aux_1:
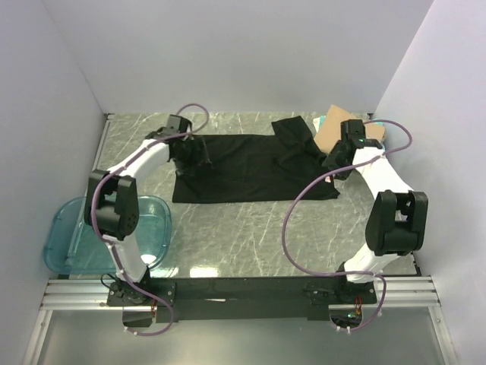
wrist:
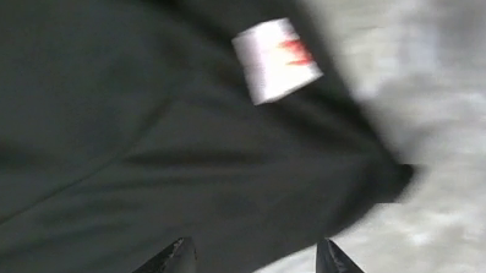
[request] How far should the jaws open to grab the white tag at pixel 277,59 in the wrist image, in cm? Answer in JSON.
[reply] {"answer_cm": 2.9}
